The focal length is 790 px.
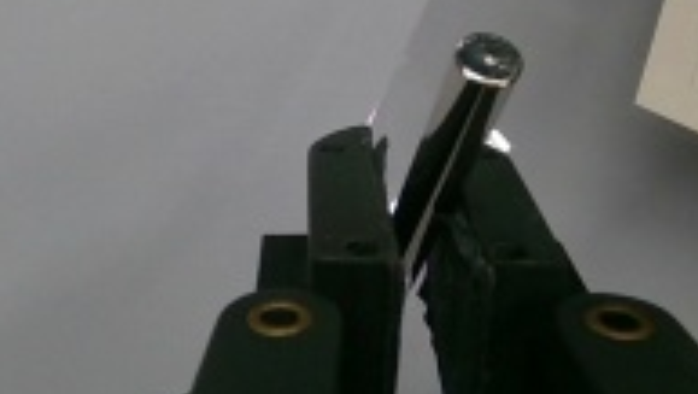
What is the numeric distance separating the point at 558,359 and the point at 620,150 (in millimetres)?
138

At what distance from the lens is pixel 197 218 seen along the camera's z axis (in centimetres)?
18.5

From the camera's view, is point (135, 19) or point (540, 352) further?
point (135, 19)

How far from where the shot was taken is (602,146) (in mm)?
202

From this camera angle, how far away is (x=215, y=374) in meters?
0.067

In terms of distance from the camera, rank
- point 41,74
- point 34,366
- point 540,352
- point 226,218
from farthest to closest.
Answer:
1. point 41,74
2. point 226,218
3. point 34,366
4. point 540,352

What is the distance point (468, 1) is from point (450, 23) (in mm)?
11

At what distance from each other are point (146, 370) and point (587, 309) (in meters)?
0.113

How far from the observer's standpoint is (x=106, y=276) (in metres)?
0.176

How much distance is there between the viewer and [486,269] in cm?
8.1

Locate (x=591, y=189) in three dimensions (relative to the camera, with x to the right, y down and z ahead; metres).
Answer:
(0.059, -0.002, 0.194)

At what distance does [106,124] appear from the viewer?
20.0 centimetres

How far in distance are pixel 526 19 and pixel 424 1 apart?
3.0 centimetres

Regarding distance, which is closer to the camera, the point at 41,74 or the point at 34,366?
the point at 34,366

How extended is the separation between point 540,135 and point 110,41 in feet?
0.393

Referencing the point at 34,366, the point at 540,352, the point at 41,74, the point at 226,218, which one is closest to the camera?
the point at 540,352

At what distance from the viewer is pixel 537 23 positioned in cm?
22.5

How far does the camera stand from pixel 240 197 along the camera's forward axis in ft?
0.620

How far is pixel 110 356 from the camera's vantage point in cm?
16.6

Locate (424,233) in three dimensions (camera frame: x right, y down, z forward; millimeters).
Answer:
(9, 4, 97)

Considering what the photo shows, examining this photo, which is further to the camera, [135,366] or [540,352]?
[135,366]

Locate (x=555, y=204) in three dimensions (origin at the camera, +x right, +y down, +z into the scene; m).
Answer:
(0.050, 0.001, 0.192)

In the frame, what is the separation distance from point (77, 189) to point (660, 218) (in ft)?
0.460
